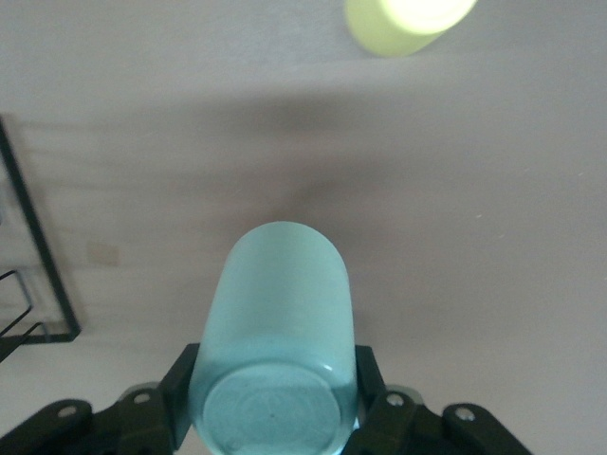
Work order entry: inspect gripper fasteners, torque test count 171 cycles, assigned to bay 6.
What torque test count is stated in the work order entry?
The stated torque test count is 171 cycles.

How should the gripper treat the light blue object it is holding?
It should hold the object with steady, moderate pressure so that the object neither slips nor deforms.

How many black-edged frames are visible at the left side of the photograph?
There is one black-edged frame visible at the left side.

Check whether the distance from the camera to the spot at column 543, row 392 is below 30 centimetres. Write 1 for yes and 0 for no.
0

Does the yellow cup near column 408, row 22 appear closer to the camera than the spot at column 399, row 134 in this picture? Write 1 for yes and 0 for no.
1

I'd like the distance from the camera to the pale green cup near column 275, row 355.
11.8 centimetres

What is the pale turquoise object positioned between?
The two black gripper fingers

